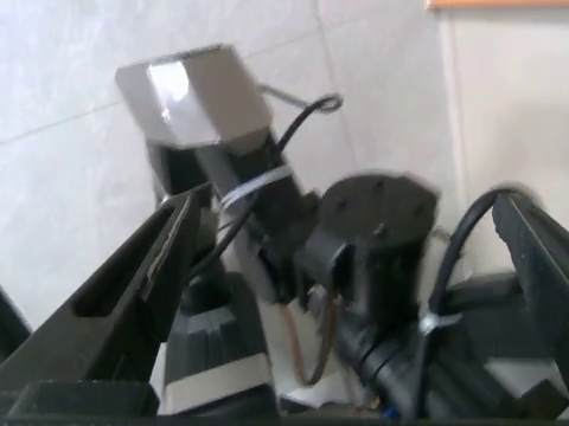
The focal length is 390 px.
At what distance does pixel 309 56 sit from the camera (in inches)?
25.64

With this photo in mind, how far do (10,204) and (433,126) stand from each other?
2.440 feet

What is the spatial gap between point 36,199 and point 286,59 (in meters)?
0.470

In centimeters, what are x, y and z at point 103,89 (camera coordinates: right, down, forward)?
(-27.0, -18.7, 61.4)

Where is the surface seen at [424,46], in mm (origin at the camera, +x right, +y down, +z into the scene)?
(242, -287, 650)

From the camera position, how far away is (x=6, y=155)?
2.092 ft

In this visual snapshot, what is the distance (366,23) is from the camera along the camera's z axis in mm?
630

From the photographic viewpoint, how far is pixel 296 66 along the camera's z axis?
0.658 metres

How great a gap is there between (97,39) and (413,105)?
520mm

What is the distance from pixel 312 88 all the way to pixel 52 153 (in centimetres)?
42.9

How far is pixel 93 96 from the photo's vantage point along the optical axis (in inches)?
24.31

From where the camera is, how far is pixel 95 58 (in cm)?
59.4

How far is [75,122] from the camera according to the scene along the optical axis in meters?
0.631

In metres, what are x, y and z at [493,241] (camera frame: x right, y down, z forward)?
(0.422, 0.059, 0.752)

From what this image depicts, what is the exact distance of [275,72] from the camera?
0.660 metres

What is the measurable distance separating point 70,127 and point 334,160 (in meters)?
0.439

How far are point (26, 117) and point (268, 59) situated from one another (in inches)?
14.74

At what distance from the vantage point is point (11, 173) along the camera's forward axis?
0.651 meters
